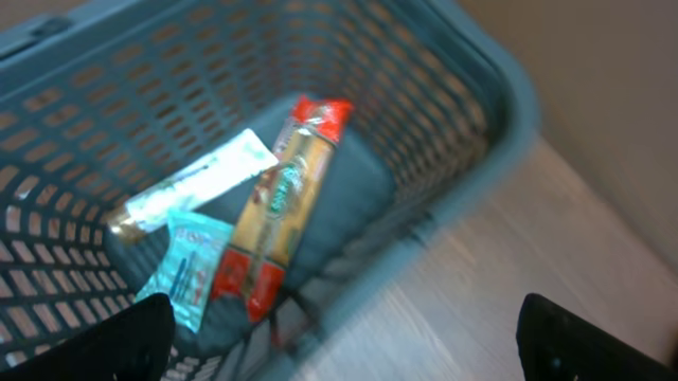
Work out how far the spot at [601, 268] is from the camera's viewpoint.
~54.7 centimeters
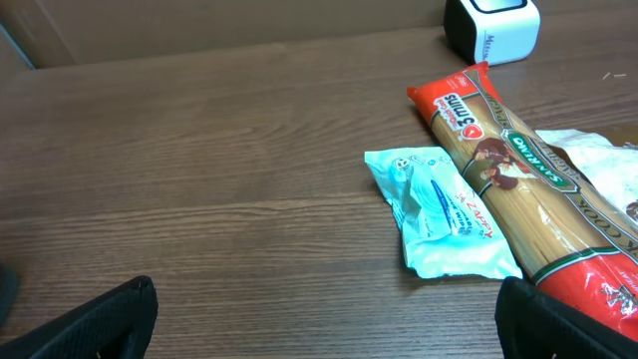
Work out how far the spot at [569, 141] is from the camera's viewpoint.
~30.8 centimeters
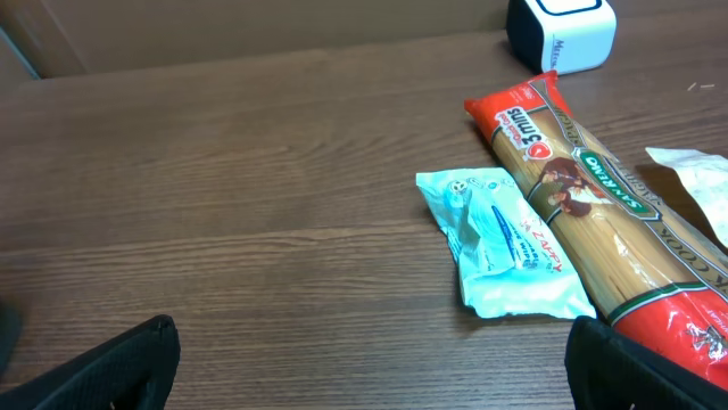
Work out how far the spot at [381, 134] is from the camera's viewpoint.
~39.9 centimeters
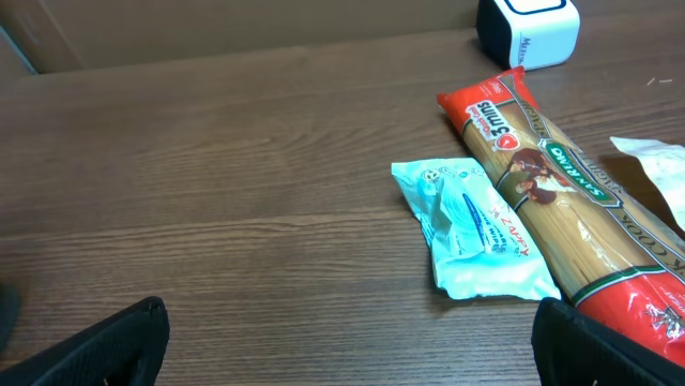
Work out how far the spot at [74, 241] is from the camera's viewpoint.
~31.5 centimeters
